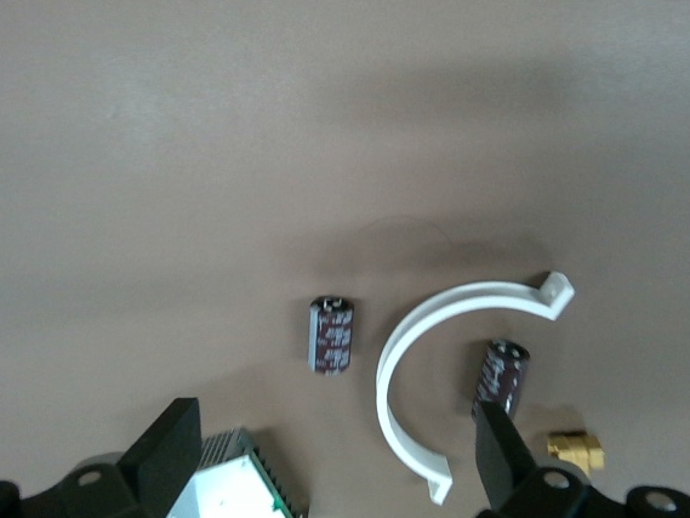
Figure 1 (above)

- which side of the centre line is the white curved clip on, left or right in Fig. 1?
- Right
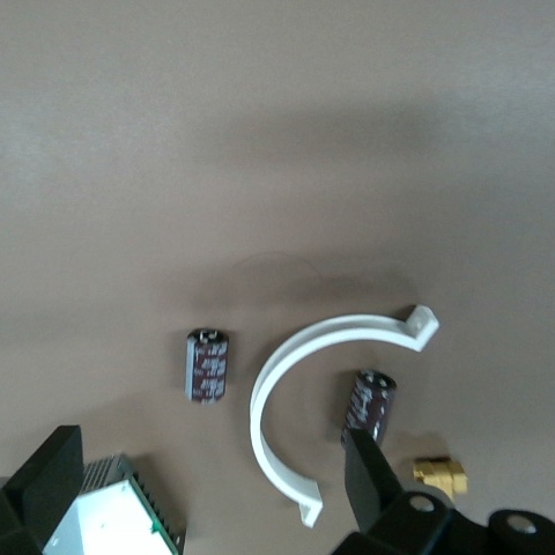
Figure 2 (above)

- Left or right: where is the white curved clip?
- Right
